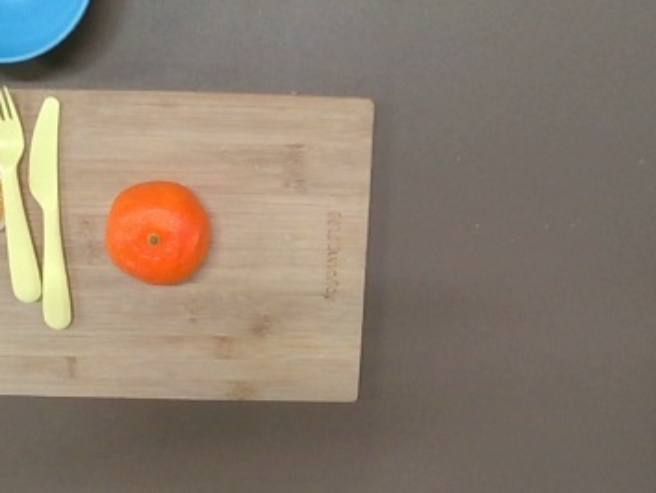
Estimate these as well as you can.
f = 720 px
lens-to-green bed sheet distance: No green bed sheet visible
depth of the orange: 48.9 cm
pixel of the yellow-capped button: No yellow-capped button visible
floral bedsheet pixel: Not visible
